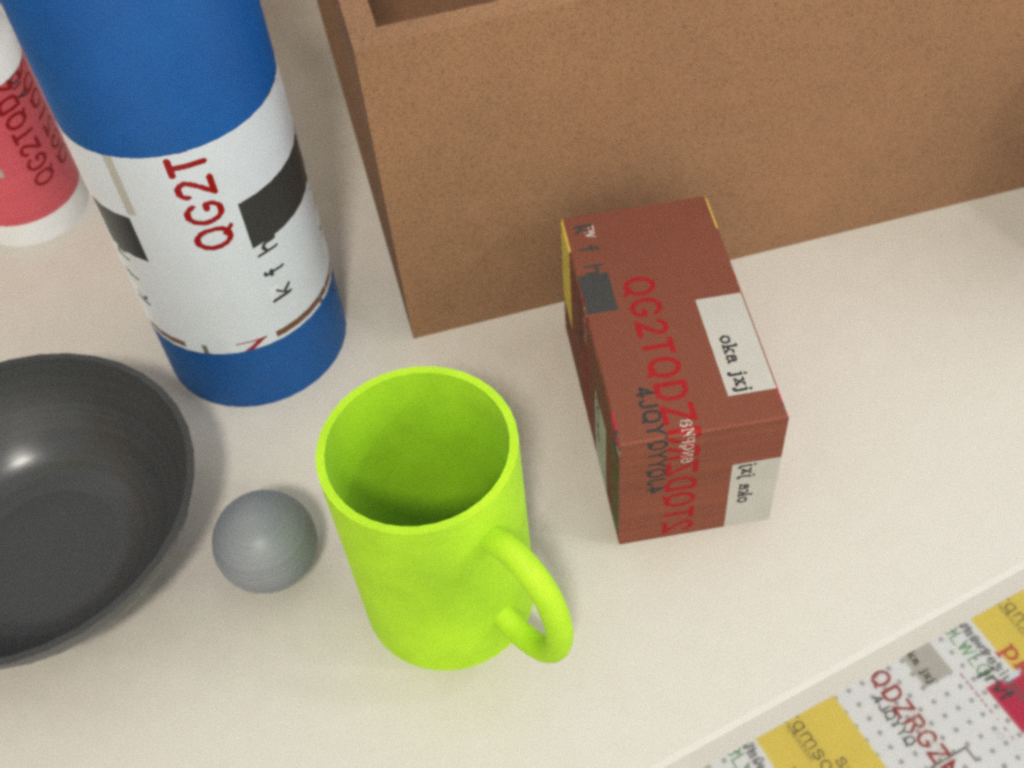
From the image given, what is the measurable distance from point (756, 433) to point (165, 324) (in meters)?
0.26

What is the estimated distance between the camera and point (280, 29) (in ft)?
2.45

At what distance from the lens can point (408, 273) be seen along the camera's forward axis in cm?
54.8

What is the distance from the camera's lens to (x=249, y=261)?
0.50 meters

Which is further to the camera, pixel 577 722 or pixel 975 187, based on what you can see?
pixel 975 187

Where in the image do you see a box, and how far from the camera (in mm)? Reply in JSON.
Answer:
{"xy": [670, 371], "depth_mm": 467}

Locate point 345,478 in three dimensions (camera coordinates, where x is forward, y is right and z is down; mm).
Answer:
(445, -62, 35)

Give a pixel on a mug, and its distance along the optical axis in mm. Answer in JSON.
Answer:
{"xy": [433, 475], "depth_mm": 487}

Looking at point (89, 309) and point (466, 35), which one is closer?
point (466, 35)

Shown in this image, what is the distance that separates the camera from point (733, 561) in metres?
0.50

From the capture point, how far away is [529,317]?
1.927ft

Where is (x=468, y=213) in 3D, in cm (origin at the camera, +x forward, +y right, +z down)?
(53.0, -1.9, -7.6)

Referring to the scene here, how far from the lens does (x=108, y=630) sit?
1.633 ft

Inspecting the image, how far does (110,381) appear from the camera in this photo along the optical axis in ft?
1.74

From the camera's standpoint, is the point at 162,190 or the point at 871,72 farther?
the point at 871,72

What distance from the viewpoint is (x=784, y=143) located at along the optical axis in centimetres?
54.8

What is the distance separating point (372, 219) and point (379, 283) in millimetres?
47

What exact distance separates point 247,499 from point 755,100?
277 millimetres

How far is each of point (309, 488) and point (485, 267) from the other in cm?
13.0
